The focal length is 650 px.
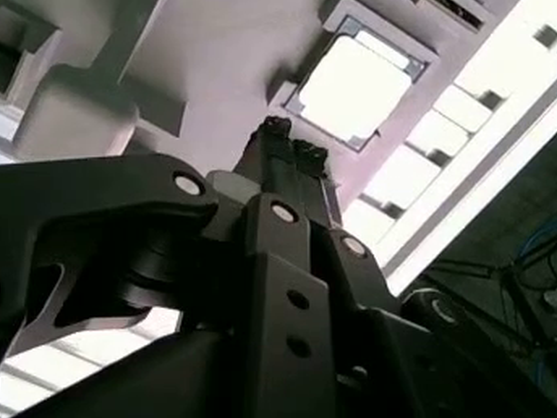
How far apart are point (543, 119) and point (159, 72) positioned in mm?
201

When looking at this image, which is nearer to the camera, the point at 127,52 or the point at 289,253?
the point at 289,253

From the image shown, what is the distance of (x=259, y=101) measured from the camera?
1.075 ft

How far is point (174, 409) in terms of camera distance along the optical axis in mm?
74

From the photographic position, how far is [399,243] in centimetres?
38.8

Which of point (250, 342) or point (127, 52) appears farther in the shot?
point (127, 52)

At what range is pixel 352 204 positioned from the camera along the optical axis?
0.372 meters

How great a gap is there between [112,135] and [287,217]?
79mm

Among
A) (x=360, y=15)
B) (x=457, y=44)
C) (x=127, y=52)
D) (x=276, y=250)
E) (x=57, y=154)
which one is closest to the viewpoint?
(x=276, y=250)

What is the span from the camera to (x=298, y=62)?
318 millimetres

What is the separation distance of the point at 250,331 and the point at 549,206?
143.2 centimetres

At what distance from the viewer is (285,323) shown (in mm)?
88

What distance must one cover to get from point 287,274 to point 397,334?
19 millimetres

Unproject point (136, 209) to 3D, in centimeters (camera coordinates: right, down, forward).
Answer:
(-2.3, 0.0, 10.2)

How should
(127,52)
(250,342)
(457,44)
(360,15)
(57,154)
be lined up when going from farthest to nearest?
(457,44)
(360,15)
(127,52)
(57,154)
(250,342)

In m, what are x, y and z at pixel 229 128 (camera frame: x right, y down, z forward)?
(-0.026, -0.042, 0.334)

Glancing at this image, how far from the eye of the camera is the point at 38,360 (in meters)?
0.423

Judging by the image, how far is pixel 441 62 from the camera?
0.321m

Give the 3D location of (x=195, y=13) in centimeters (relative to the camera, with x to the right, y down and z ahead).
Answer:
(-4.0, -9.2, 30.2)

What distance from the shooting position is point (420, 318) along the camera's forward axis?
0.386 ft

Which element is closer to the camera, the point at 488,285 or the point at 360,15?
the point at 360,15

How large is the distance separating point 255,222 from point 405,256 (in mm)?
291

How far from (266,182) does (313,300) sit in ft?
0.169
